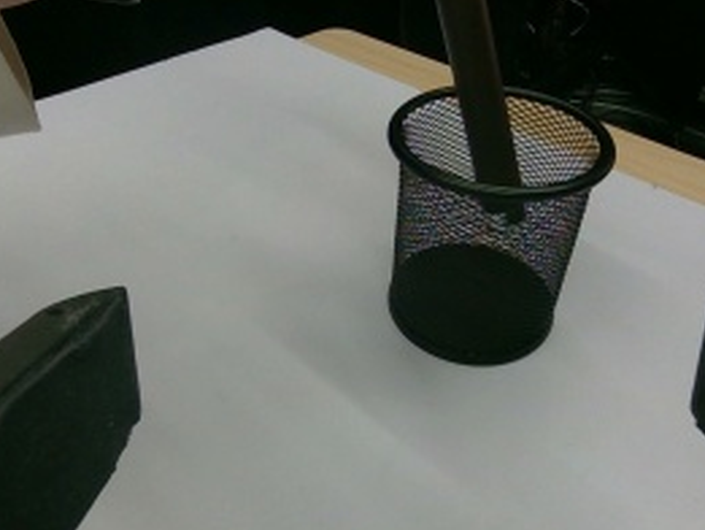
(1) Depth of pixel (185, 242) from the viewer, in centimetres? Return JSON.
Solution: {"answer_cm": 33.8}
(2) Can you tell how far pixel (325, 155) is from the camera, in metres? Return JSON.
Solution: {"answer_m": 0.409}
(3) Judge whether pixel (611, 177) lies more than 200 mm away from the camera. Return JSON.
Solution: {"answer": true}
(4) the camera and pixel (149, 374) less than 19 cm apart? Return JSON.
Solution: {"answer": false}
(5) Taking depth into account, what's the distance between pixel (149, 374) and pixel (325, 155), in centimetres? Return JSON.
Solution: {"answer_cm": 20.3}
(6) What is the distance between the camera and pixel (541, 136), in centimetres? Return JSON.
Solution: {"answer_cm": 26.1}
